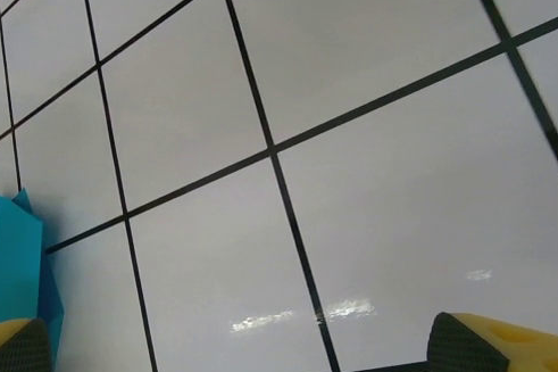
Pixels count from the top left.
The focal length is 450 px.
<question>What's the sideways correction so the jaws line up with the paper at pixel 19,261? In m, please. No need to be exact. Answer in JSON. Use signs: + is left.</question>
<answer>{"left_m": 0.14}</answer>
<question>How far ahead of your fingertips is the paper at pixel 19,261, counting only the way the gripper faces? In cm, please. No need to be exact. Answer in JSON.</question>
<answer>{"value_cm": 17}</answer>
